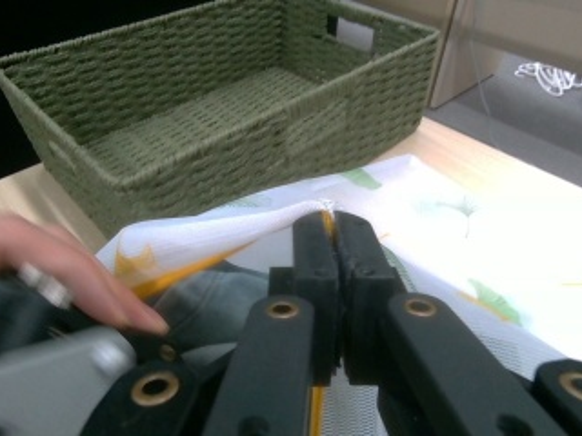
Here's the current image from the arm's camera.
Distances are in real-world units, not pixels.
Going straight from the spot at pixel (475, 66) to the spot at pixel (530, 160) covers 0.54 meters.
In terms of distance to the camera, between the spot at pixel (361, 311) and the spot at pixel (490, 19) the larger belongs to the spot at pixel (490, 19).
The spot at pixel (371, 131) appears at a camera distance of 0.43 meters.
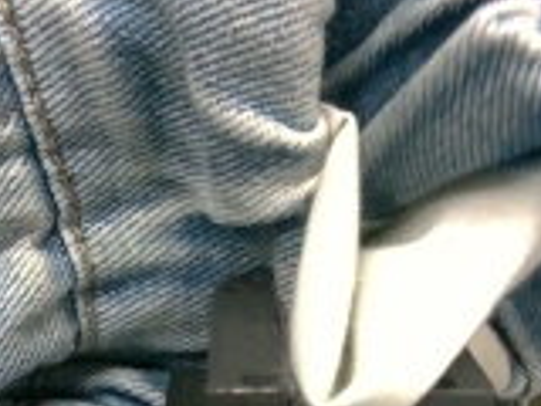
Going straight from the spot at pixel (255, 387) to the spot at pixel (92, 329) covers 0.04 meters.
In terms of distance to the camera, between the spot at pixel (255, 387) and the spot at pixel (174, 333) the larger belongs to the spot at pixel (174, 333).
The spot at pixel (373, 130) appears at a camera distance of 0.10 meters.
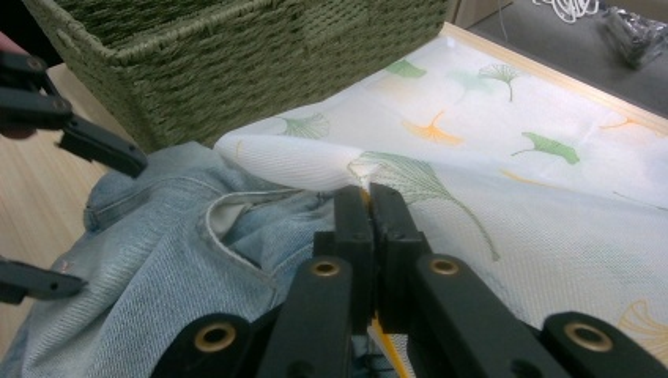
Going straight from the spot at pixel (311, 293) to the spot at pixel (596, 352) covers 0.05 meters.
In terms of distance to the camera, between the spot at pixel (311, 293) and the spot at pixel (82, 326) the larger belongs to the spot at pixel (82, 326).
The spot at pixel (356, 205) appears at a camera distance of 0.10 meters.
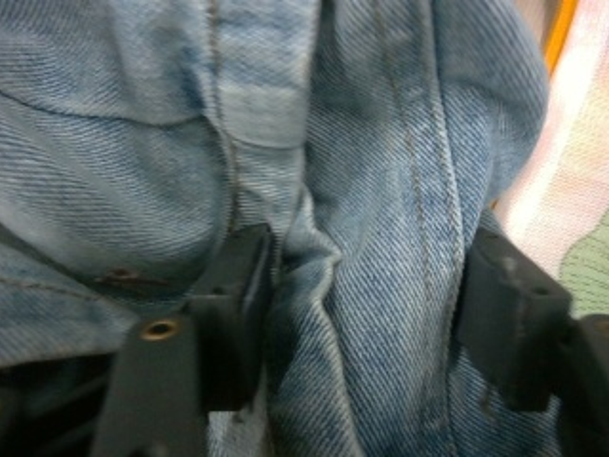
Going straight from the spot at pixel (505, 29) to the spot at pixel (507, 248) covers 0.04 meters.
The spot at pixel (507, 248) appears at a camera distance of 0.08 meters.
